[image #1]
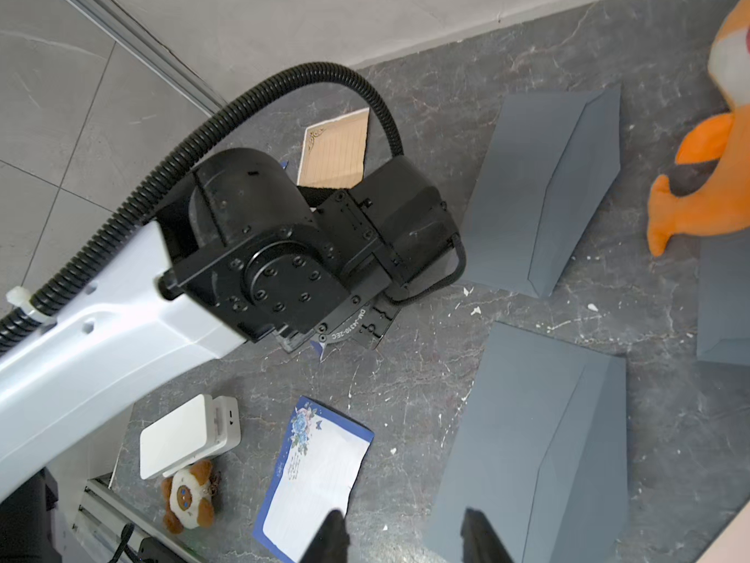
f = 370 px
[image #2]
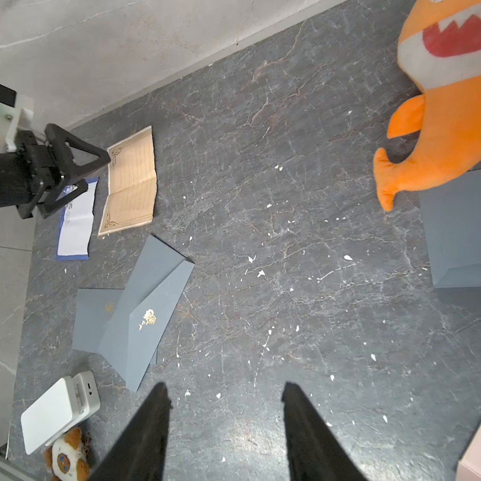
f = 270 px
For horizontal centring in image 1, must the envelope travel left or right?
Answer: left
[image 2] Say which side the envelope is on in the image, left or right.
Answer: left
